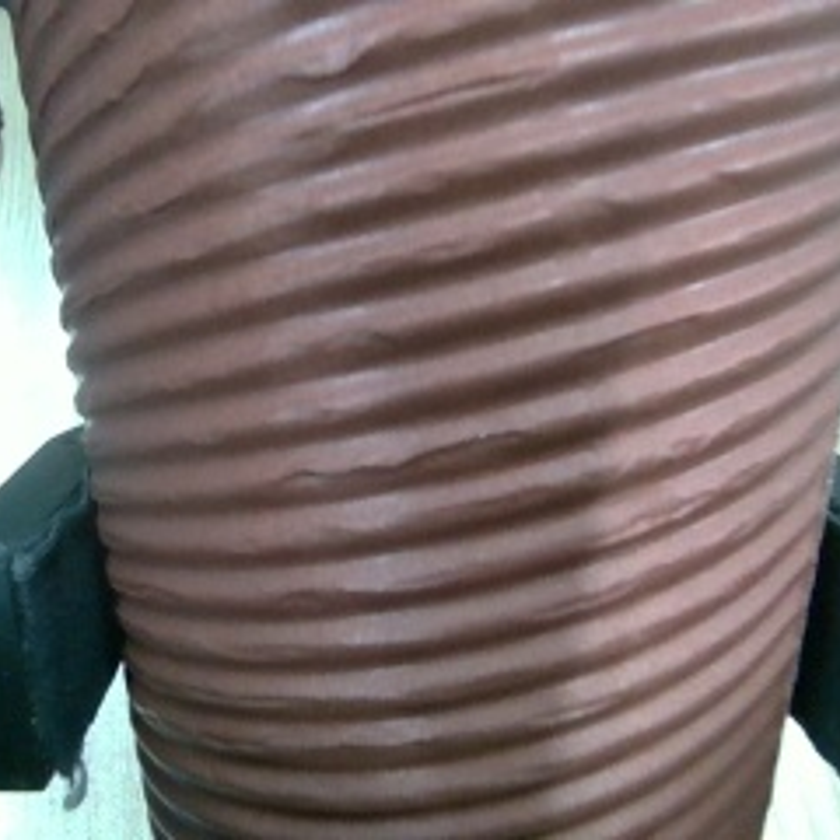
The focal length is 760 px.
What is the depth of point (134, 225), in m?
0.053
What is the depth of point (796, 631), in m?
0.067
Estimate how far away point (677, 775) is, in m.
0.060
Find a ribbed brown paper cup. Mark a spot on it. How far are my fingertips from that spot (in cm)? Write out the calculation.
Where the fingertips would meet: pixel (418, 478), depth ≈ 11.2 cm
Ribbed brown paper cup: pixel (460, 236), depth ≈ 4.6 cm
Ahead = object depth - fingertip depth = 4.6 - 11.2 = -6.6 cm
Right of the fingertips ≈ -0.3 cm
Down from the fingertips ≈ -1.9 cm
Distance = sqrt(ahead^2 + right^2 + down^2) = sqrt((-6.6)^2 + (-0.3)^2 + (-1.9)^2) = 6.9 cm
